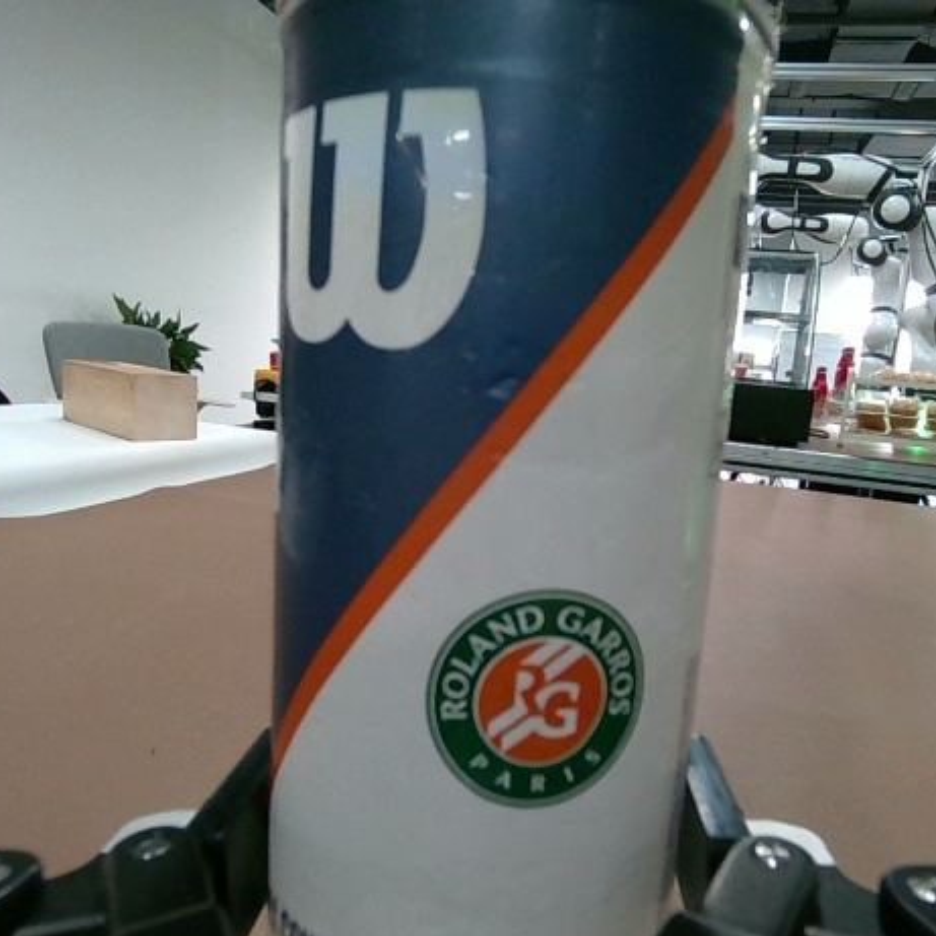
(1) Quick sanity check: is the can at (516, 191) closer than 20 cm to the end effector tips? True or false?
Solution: True
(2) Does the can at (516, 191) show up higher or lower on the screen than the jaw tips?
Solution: Higher
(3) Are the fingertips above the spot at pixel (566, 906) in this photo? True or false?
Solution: True
